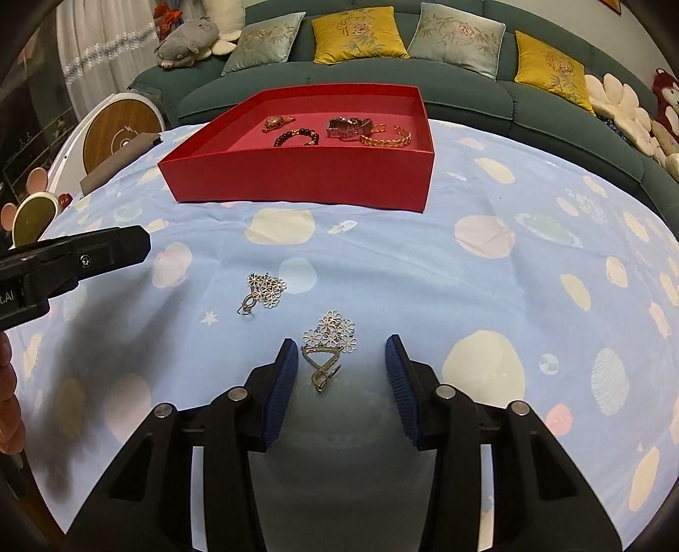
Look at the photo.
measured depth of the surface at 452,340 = 122 mm
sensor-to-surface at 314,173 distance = 173 mm
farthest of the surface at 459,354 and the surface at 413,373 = the surface at 459,354
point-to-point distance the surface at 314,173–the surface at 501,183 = 178 mm
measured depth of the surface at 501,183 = 207 mm
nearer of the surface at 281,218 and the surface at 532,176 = the surface at 281,218
